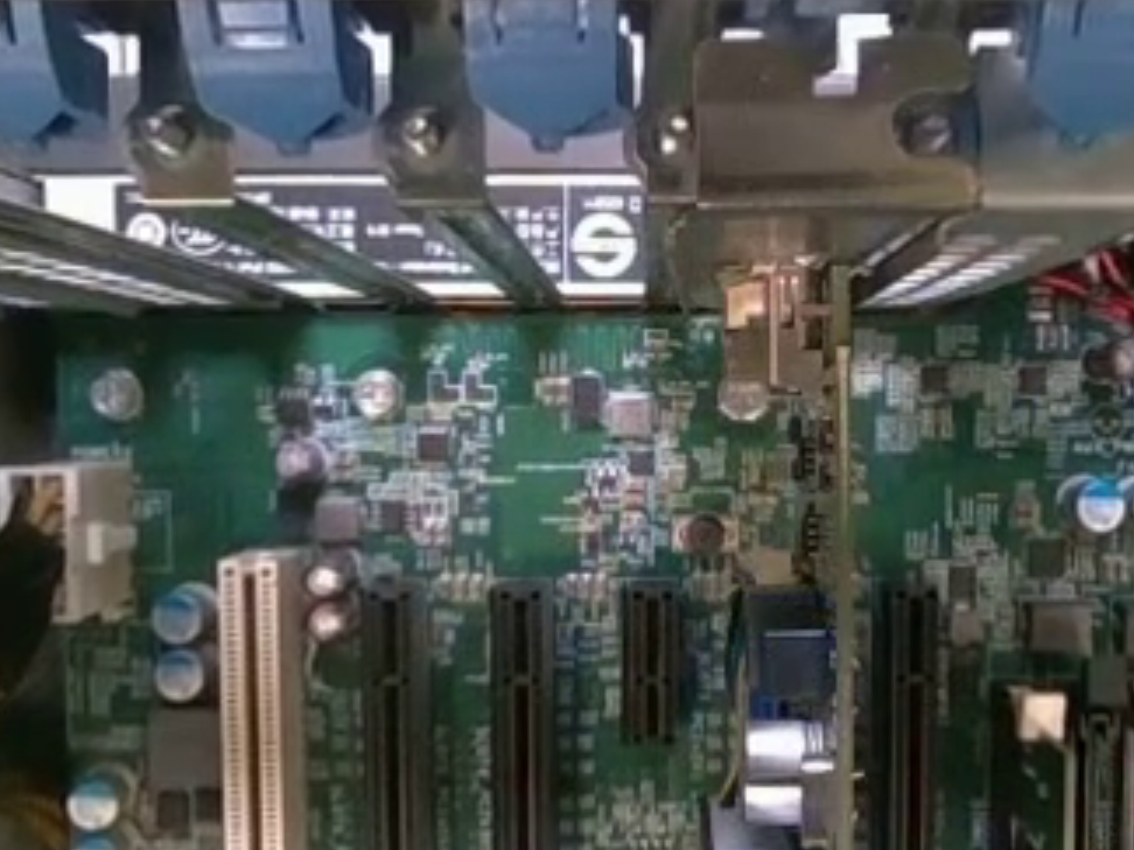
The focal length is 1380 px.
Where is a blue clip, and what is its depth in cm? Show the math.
Pixel: (547, 54)
Edges: (470, 73), (631, 73)
Apparent span = 631 - 470 = 161 px
Actual span ~ 1.2 cm
Distance = focal length * actual span / apparent span = 1380 * 1.2 / 161 = 10.3 cm
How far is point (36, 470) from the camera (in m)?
0.198
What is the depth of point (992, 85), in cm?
10.8
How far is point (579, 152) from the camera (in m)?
0.112
